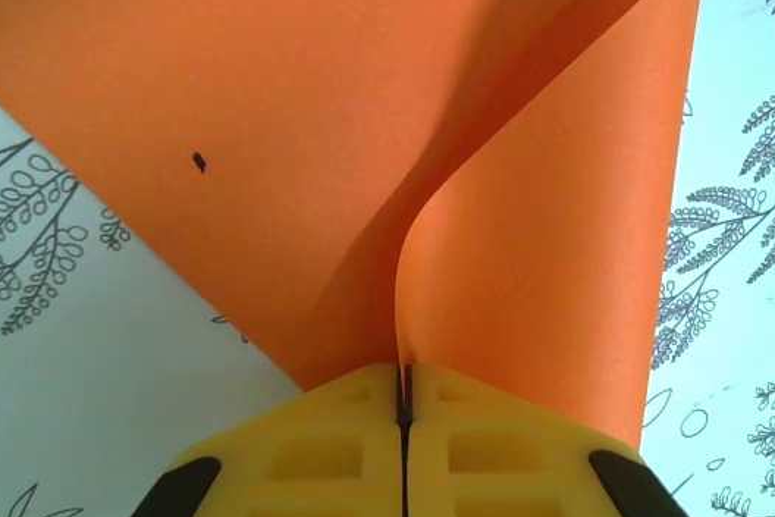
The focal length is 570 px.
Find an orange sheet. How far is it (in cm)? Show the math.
Pixel: (345, 15)
Opposite edges: (35, 135), (677, 135)
Apparent size = 677 − 35 = 642 px
True size ≈ 9.7 cm
Distance from the camera = focal length × true size ÷ apparent size = 570 × 9.7 ÷ 642 = 8.6 cm
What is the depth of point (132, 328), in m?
0.08
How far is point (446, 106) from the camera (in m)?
0.09
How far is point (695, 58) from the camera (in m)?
0.10
